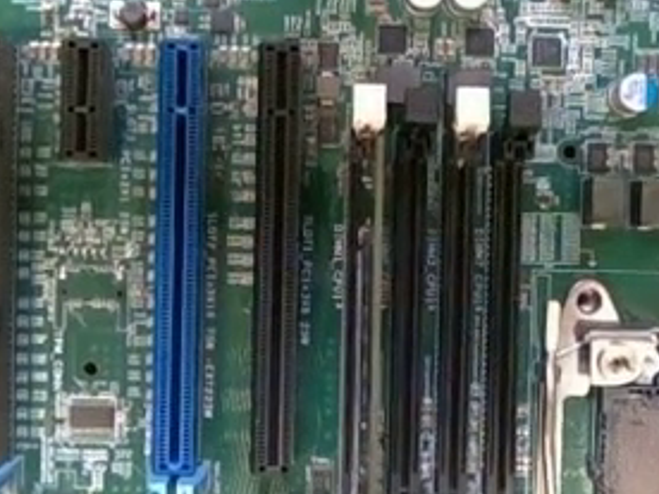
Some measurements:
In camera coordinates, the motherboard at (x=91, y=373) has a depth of 0.202 m.
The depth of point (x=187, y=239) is 0.195 m.
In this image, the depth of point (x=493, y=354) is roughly 0.204 m.
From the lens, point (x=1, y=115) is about 0.196 m away.
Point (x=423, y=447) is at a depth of 0.204 m.
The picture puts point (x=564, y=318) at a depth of 0.205 m.
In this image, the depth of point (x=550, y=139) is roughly 0.205 m.
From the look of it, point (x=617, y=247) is 0.206 m from the camera.
